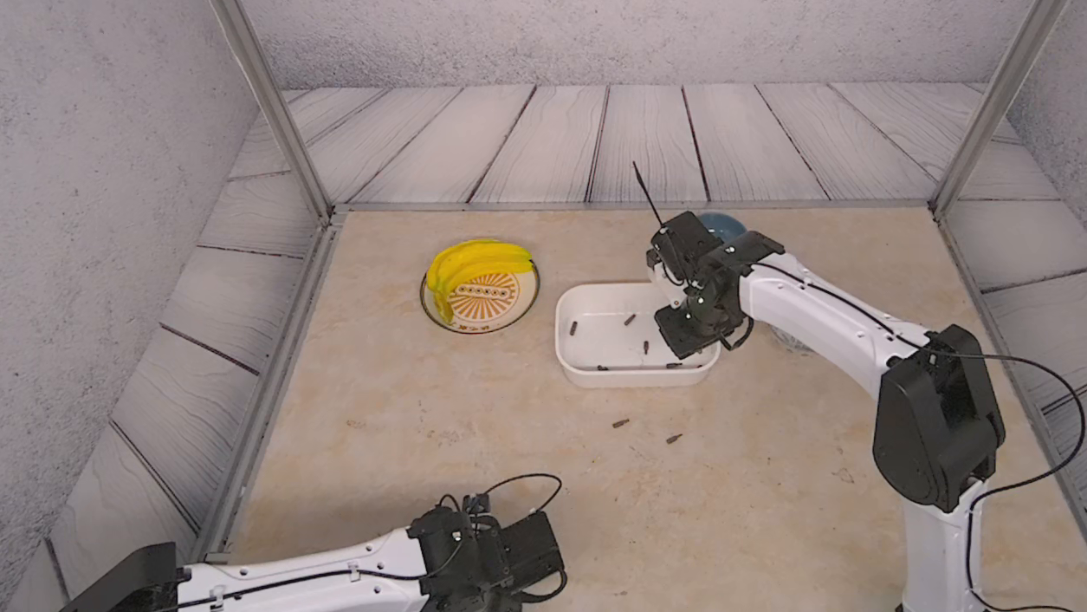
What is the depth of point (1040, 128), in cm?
100.2
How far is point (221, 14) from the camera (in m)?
0.941
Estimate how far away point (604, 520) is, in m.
0.870
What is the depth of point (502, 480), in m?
0.707
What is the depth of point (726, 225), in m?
1.152
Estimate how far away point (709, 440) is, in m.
0.938
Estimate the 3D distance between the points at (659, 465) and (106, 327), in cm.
68.9
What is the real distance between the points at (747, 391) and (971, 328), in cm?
39.7
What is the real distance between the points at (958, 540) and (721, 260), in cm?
32.5
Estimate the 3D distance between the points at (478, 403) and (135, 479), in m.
0.423
